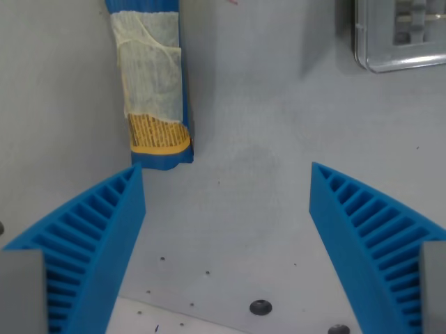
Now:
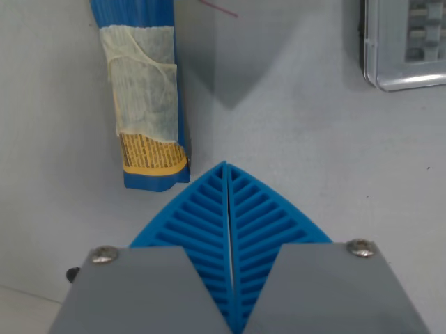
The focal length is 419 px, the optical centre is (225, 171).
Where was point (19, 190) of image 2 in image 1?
[32, 171]
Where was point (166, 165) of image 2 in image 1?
[171, 145]
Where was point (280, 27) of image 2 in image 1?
[277, 14]
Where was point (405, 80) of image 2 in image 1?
[393, 62]
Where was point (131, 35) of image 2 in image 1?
[139, 20]
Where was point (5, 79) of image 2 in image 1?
[20, 65]
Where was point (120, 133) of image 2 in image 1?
[128, 115]
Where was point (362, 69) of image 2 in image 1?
[353, 52]
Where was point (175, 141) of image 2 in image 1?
[179, 121]
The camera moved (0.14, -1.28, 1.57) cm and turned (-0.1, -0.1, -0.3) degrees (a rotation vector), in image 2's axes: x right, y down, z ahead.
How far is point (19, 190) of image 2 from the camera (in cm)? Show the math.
In image 1: (32, 171)
Lens distortion: small
Corrected for the turn = (32, 171) rotated by (0.1, 0.1, 0.3) degrees = (33, 169)
Parallax in y = 169 - 190 = -21 px
Pixels from centre = 169 - 171 = -2 px
Depth = (focal length * move down - pixels from centre * move ahead) / parallax = (419 * (-1.28) - (-2) * 1.57) / (-21) = (-536.32 - (-3.14)) / (-21) = -533.18 / (-21) = 25.4 cm
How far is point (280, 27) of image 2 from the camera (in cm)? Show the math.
In image 1: (277, 14)
Lens distortion: small
Corrected for the turn = (277, 14) rotated by (0.1, 0.1, 0.3) degrees = (279, 13)
Parallax in y = 13 - 27 = -14 px
Pixels from centre = 13 - 171 = -158 px
Depth = (focal length * move down - pixels from centre * move ahead) / parallax = (419 * (-1.28) - (-158) * 1.57) / (-14) = (-536.32 - (-248.06)) / (-14) = -288.26 / (-14) = 20.6 cm
